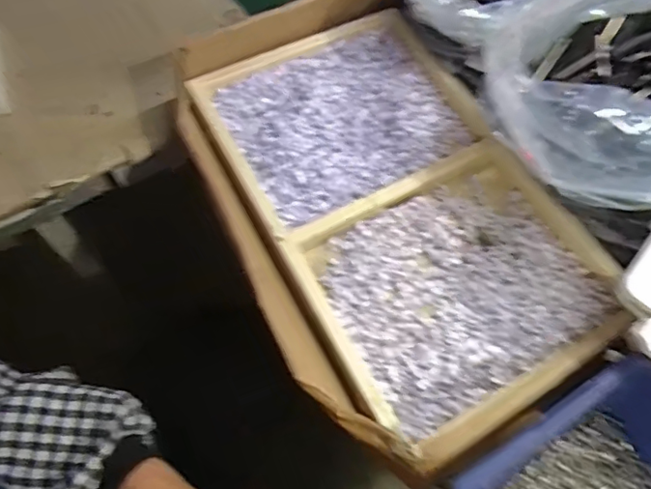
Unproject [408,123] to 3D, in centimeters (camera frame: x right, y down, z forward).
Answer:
(6.6, -9.7, 43.8)

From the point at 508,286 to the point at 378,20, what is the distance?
0.257 meters

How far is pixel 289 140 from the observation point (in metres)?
0.415

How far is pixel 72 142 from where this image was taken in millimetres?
459

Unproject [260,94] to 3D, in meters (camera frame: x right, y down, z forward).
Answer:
(-0.052, -0.122, 0.451)

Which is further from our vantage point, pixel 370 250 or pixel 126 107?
pixel 126 107

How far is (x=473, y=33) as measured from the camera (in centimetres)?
38.4

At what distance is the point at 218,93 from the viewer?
0.453 m

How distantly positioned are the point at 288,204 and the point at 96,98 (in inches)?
8.09

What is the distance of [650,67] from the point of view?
1.304ft

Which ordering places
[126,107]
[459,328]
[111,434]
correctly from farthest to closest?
[126,107] → [459,328] → [111,434]

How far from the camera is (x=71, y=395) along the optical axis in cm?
33.5

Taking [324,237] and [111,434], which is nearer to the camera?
[111,434]

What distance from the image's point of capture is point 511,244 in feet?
1.296

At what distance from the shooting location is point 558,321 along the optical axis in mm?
363

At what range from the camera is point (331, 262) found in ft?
1.297

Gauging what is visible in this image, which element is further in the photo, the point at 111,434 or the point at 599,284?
the point at 599,284

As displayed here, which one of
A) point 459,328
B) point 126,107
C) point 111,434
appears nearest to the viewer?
point 111,434

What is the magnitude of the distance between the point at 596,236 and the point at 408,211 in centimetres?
13.5

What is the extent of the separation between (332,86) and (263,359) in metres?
0.530

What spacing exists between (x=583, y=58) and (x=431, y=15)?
11.8 cm

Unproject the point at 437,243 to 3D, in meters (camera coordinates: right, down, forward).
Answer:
(0.081, -0.001, 0.399)

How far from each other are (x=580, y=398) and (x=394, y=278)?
5.47 inches
